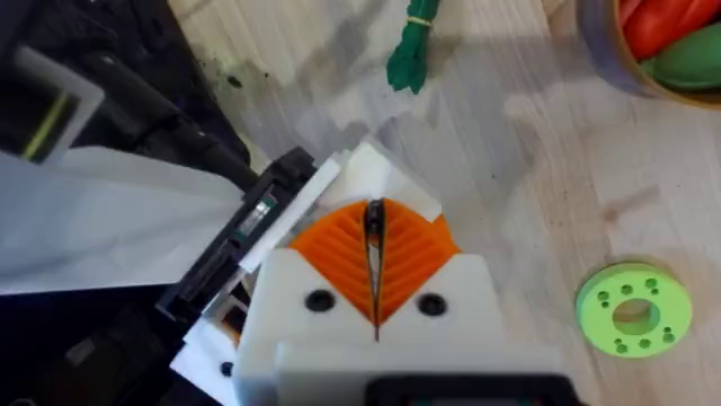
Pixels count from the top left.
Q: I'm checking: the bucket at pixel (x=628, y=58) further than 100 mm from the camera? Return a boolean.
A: true
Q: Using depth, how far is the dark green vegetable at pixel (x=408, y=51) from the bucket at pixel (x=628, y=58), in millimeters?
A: 149 mm
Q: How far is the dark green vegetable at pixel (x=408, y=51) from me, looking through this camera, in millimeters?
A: 321 mm
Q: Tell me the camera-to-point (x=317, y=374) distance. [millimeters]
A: 92 mm
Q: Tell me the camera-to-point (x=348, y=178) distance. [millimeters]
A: 197 mm
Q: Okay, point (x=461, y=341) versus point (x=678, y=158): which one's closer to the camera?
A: point (x=461, y=341)
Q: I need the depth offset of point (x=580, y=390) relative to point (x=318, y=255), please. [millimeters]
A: 265 mm
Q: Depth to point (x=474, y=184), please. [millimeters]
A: 367 mm
